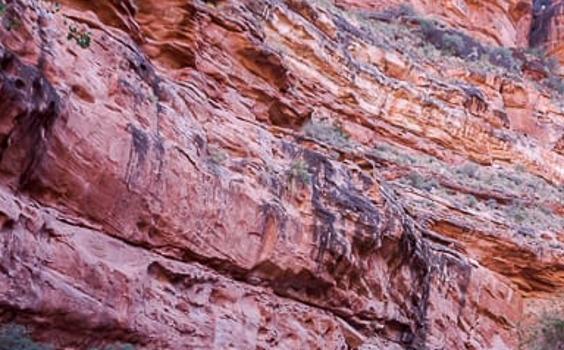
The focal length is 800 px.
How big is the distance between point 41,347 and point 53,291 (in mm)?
2936

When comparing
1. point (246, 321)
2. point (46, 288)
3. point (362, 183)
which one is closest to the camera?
point (46, 288)

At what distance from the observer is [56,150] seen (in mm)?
21514

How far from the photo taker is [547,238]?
39560 millimetres

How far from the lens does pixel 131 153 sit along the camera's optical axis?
915 inches

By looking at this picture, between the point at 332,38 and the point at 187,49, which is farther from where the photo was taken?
the point at 332,38

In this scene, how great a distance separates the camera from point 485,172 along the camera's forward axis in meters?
44.3

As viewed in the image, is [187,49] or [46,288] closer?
[46,288]

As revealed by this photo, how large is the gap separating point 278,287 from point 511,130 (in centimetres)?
2819

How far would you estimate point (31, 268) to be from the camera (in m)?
20.4

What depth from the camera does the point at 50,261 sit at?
68.8 ft

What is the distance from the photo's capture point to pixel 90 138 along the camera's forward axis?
73.2 ft

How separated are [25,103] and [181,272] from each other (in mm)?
7085

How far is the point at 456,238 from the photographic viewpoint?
37733mm

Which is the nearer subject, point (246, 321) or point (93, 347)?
point (93, 347)

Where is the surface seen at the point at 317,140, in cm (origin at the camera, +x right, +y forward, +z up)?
(152, 3480, 143)

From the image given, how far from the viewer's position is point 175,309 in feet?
78.1

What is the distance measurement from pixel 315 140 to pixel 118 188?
43.6 feet

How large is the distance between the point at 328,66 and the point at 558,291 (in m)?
15.8

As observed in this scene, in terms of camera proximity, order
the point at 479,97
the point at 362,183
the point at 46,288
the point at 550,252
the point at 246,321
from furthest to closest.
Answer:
the point at 479,97, the point at 550,252, the point at 362,183, the point at 246,321, the point at 46,288

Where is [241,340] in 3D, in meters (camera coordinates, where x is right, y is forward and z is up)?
(-1.30, 25.26, -5.31)

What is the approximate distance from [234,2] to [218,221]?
11.8 meters

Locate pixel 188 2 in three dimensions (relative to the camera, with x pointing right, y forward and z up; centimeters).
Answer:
(-347, 3009, 630)
